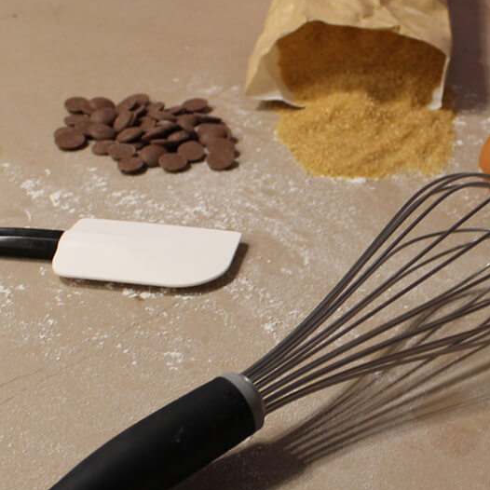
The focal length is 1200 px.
The stainless steel whisk wire at <421, 320> is at a depth of 588 mm.
A grasp on the brown sugar pile at <362, 103> requires a jaw opening of about 114 mm.
The longest measurement of the white silicone spatula blade at <143, 253> is around 89 mm.
